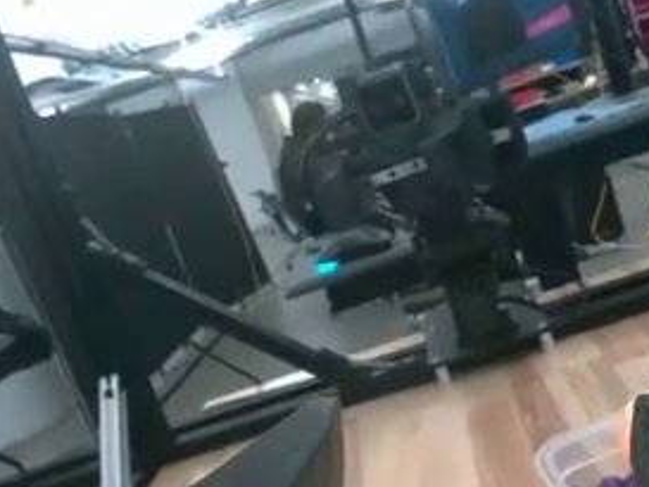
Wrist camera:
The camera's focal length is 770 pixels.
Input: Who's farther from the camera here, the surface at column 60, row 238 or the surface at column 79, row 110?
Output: the surface at column 79, row 110
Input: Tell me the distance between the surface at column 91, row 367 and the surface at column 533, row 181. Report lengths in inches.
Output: 26.4 inches
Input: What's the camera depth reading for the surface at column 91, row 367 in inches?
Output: 31.3 inches
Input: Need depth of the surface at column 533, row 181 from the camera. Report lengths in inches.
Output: 44.4 inches
